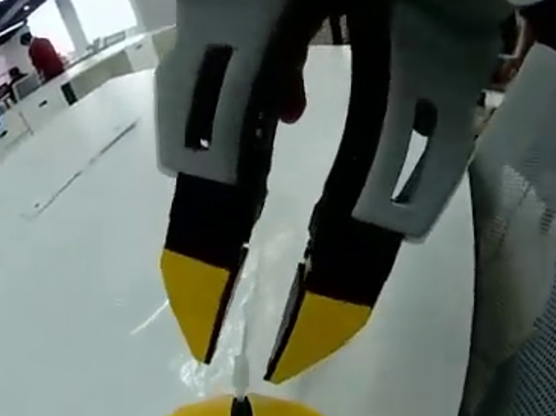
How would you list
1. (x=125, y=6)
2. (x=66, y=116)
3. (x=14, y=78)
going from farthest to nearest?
1. (x=125, y=6)
2. (x=14, y=78)
3. (x=66, y=116)

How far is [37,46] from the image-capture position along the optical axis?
2.942m

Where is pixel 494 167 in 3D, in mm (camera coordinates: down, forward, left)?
(-49, 285, -232)

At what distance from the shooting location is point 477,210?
0.906 ft

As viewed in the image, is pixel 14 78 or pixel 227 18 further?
pixel 14 78

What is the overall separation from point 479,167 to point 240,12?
0.335m

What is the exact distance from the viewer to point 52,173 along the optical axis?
20.41 inches

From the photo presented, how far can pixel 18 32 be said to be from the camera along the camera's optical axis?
13.812ft

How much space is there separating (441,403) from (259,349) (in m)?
0.130

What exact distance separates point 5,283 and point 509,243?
0.571 m

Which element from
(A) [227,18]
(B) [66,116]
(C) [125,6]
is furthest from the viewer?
(C) [125,6]

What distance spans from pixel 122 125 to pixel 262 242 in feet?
1.626

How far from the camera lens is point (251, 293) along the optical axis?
0.242 metres

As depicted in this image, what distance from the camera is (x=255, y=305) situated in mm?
233

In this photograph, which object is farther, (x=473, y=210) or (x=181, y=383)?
(x=473, y=210)

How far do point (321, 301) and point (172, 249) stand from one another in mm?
46

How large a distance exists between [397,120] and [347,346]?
169 mm

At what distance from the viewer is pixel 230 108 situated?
0.249 feet

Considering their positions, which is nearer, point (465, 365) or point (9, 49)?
point (465, 365)

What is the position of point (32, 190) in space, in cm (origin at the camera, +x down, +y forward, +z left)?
(-4.8, 48.9, 46.7)

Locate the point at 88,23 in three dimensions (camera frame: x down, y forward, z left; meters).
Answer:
(-3.447, 4.321, 3.166)

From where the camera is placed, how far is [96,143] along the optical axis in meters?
0.566

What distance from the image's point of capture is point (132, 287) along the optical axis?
0.265 meters
